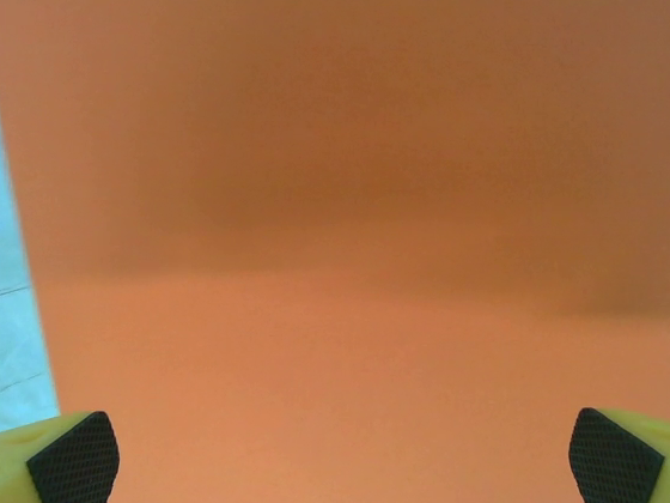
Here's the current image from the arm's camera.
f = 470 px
Has the surface at (317,249) got more than 63 millimeters of space between it and the camera? Answer yes or no.
Yes.
By what amount is the surface at (220,317) deeper than the surface at (643,152) in millimeters?
25 millimeters.
depth check: the surface at (239,37) vs the surface at (64,244), which is farther
The surface at (64,244).
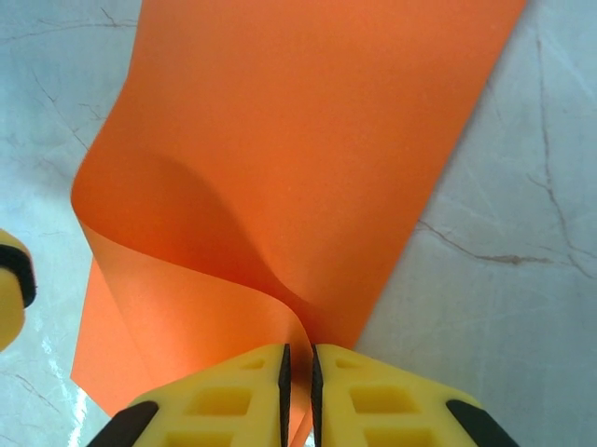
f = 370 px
Has the surface at (385,344) got more than 55 millimeters of space between it and the camera? Answer yes or no.
Yes.
depth check: the surface at (279,29) vs the surface at (34,341), which is farther
The surface at (34,341).
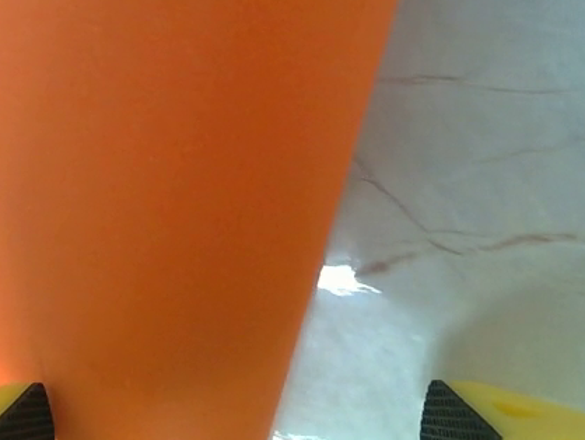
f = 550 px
Has the surface at (350,320) got more than 62 millimeters of space between it and the camera? Answer yes or no.
Yes.
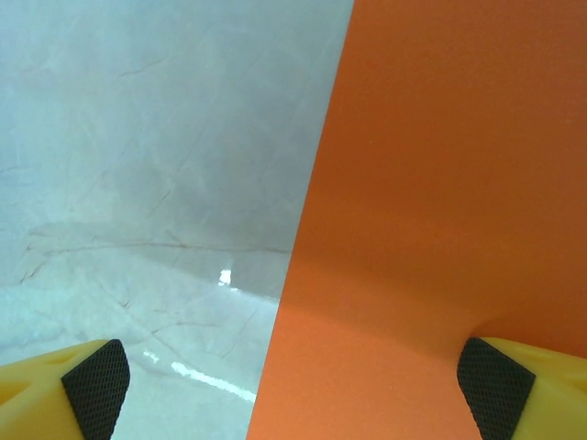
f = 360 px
Has the surface at (284,126) got more than 40 millimeters of space between it and the camera? Answer yes or no.
Yes.
